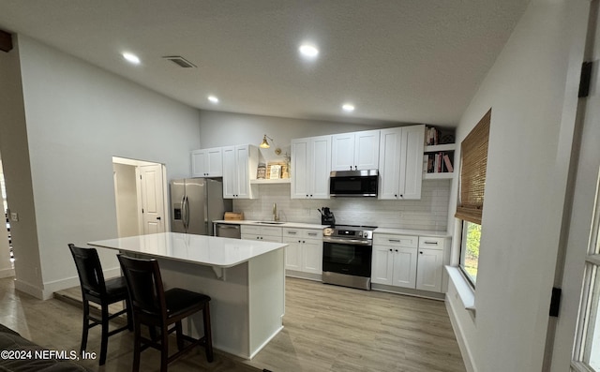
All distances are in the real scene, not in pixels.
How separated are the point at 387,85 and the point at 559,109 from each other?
1.61 m

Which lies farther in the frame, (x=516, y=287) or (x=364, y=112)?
(x=364, y=112)

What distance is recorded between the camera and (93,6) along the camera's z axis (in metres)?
2.06

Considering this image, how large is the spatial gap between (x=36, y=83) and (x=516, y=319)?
17.4 feet

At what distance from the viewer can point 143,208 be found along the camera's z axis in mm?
5105

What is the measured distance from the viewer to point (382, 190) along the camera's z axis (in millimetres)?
3654

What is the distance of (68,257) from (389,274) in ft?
15.3

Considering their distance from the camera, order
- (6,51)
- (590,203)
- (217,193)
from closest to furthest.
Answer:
1. (590,203)
2. (6,51)
3. (217,193)

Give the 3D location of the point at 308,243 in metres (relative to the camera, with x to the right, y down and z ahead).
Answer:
(0.15, 0.96, 3.89)

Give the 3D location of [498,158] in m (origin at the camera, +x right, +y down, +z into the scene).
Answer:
(1.33, -0.18, 1.55)

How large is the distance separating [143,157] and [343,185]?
12.0 feet

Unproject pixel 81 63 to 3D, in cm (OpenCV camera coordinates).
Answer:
(-324, -182, 342)

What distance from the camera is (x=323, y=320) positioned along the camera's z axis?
2672 millimetres

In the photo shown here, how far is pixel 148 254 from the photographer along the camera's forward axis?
1981mm

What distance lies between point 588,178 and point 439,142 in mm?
3024

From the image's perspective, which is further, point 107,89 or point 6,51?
point 107,89

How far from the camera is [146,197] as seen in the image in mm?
5043

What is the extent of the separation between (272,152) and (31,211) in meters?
3.61

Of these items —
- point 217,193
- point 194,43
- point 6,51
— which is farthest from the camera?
point 217,193

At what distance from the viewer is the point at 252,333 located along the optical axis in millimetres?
2080

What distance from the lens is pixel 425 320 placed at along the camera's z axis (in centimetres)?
269

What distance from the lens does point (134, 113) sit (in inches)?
162
